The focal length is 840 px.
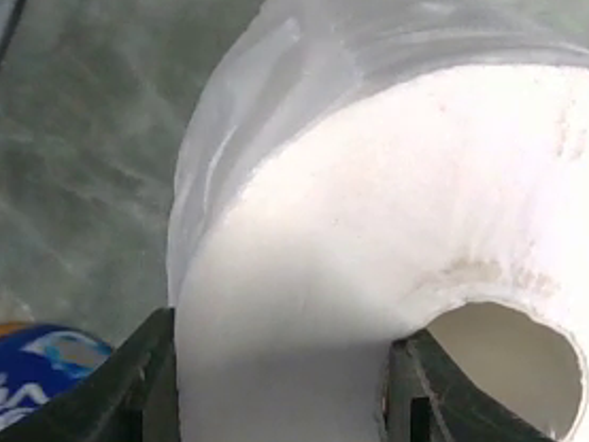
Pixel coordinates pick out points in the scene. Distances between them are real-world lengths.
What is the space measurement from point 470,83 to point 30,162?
22.0 centimetres

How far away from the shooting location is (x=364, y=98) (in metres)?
0.11

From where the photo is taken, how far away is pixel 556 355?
13.4 cm

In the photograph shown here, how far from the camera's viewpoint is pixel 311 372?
13.0cm

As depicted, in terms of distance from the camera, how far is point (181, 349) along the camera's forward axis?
12.7 cm

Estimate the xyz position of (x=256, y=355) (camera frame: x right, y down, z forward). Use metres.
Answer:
(-0.006, 0.021, 0.128)

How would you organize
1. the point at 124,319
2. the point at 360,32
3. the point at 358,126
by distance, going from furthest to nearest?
the point at 124,319, the point at 360,32, the point at 358,126

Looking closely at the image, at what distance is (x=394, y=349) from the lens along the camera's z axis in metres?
0.13

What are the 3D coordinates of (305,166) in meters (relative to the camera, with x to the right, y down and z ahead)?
(0.002, -0.008, 0.117)

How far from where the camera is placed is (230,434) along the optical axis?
13.3 cm

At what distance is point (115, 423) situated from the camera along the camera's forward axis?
96mm

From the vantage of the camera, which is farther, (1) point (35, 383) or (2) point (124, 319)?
(2) point (124, 319)

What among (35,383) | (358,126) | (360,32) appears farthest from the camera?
(35,383)

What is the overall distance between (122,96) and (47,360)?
0.323 ft

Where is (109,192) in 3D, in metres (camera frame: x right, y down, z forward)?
(-0.067, -0.010, 0.308)

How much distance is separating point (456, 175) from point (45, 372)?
0.22 meters

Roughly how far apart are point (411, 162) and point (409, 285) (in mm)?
20

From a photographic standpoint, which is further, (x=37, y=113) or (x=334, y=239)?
(x=37, y=113)

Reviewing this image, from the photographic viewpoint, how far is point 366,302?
0.13 meters

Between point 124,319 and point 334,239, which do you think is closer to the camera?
point 334,239

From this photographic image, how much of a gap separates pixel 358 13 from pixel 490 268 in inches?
2.29

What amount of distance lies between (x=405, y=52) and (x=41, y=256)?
22.2 centimetres

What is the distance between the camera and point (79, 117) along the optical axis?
0.971 ft
